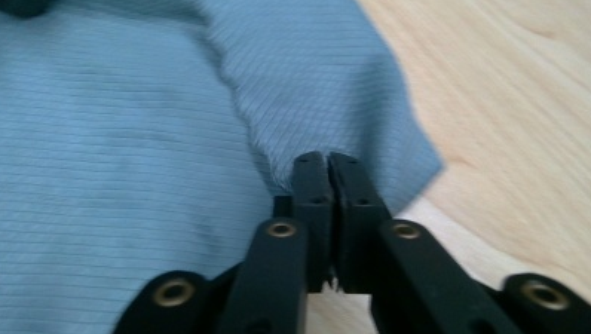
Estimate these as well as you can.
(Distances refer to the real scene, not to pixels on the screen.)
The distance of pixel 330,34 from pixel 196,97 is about 51mm.
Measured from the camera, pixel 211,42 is 111mm away.
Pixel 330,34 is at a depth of 113mm.
